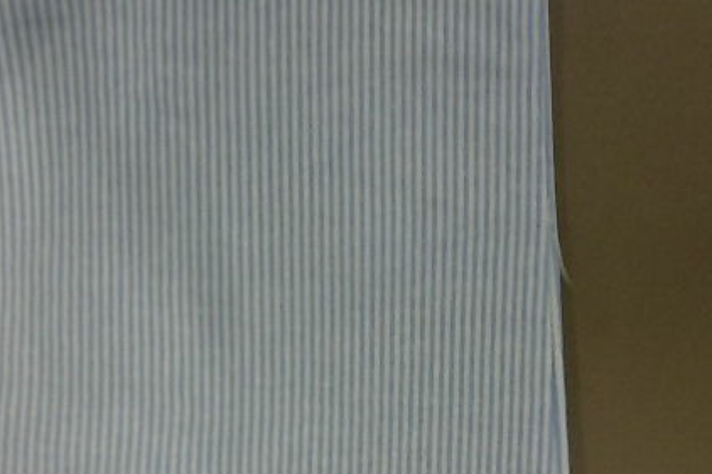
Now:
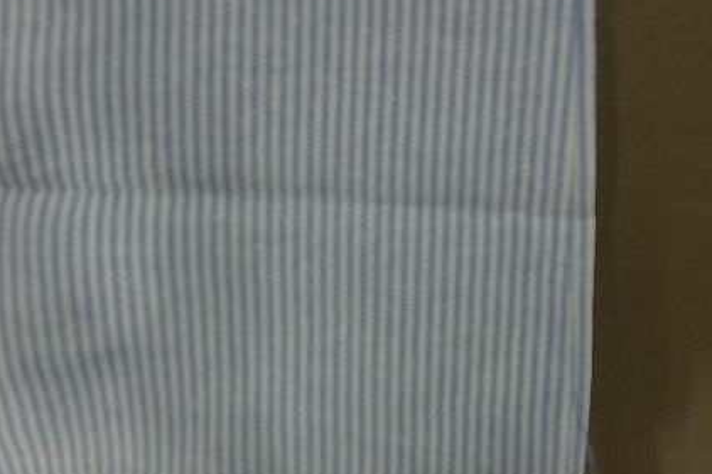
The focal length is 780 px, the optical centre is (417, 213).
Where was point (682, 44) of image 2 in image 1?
[631, 433]
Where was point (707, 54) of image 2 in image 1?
[650, 440]
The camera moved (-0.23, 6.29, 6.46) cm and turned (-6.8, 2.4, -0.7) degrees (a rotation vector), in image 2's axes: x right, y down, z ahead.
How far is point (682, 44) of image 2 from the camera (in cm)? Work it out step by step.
In image 1: (631, 433)
Lens distortion: small
Corrected for the turn = (631, 433) rotated by (6.8, -2.4, 0.7) degrees = (589, 336)
Disparity in y = 336 - 44 = 292 px
Pixels from centre = 336 - 213 = 123 px
Depth = (focal length × move down - pixels from centre × move ahead) / disparity = (780 × 6.29 - 123 × 6.46) / 292 = (4906.2 - 794.58) / 292 = 4111.62 / 292 = 14.1 cm
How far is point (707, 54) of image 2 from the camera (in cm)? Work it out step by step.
In image 1: (650, 440)
Lens distortion: small
Corrected for the turn = (650, 440) rotated by (6.8, -2.4, 0.7) degrees = (607, 343)
Disparity in y = 343 - 54 = 289 px
Pixels from centre = 343 - 213 = 130 px
Depth = (focal length × move down - pixels from centre × move ahead) / disparity = (780 × 6.29 - 130 × 6.46) / 289 = (4906.2 - 839.8) / 289 = 4066.4 / 289 = 14.1 cm
